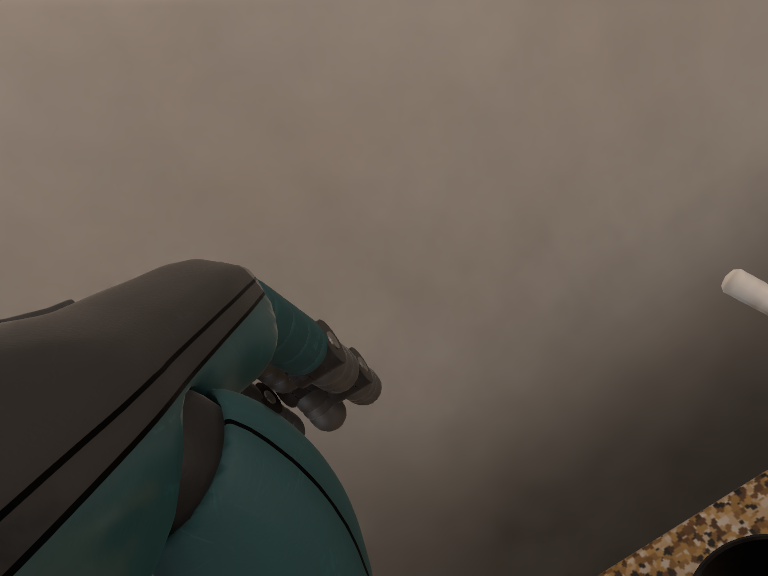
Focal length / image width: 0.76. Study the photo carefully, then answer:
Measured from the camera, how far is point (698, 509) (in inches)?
39.47

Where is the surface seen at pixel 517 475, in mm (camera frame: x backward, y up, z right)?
(-764, -244, 174)

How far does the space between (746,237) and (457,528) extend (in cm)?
50.6

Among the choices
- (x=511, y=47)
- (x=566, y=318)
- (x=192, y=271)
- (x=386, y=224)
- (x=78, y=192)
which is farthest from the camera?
(x=566, y=318)

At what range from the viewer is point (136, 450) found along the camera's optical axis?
6.9 centimetres

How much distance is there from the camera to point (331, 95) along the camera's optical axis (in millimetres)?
406

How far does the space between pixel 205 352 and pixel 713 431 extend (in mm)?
937

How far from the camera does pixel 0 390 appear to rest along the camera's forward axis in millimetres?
61

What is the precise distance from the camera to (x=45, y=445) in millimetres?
61

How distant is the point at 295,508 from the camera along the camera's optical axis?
0.09 m

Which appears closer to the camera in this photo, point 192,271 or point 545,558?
point 192,271

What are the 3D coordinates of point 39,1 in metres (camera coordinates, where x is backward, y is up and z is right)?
(-0.327, 0.160, -0.192)

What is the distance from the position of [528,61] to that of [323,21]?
15.8 cm

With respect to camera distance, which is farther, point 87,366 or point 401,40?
point 401,40

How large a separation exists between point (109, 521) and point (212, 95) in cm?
36.3

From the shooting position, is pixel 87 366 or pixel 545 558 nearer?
pixel 87 366

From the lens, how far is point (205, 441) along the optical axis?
0.277 ft

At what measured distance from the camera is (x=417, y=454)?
672 mm

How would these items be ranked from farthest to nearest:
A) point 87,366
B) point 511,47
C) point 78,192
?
1. point 511,47
2. point 78,192
3. point 87,366

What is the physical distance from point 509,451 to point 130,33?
601 mm

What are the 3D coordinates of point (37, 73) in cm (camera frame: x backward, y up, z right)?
(-34.6, 12.7, -20.5)

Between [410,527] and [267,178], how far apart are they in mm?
525

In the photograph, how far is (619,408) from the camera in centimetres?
74.5
